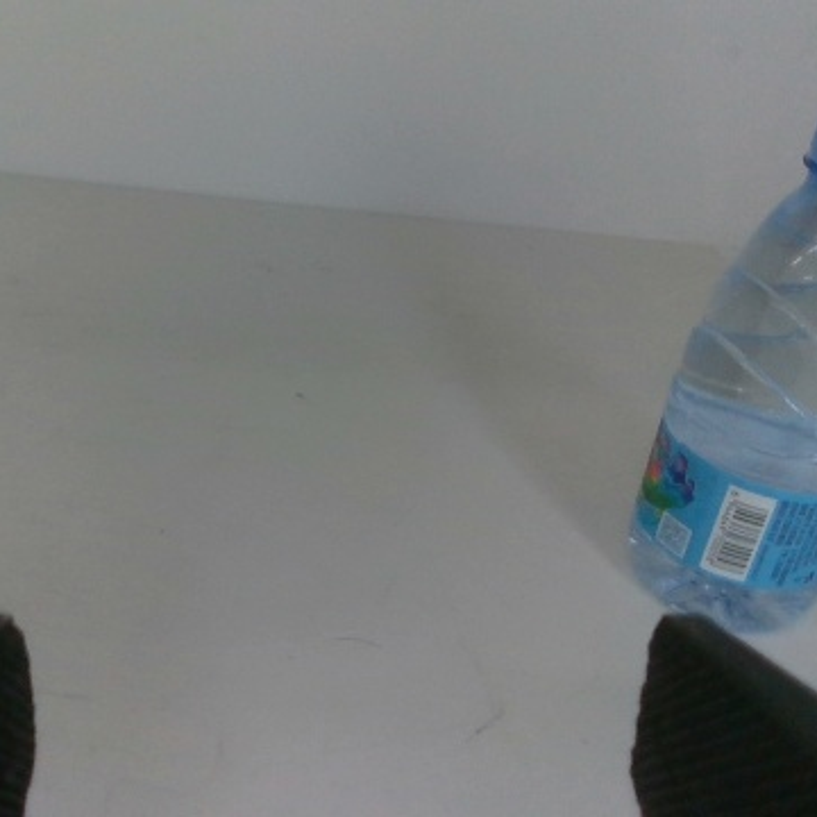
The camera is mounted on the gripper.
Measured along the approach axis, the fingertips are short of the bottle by 18.1 cm.
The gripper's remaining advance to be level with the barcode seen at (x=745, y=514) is 18.3 cm.
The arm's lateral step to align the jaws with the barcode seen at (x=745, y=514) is 13.2 cm right.
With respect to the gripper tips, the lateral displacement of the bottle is 13.6 cm right.
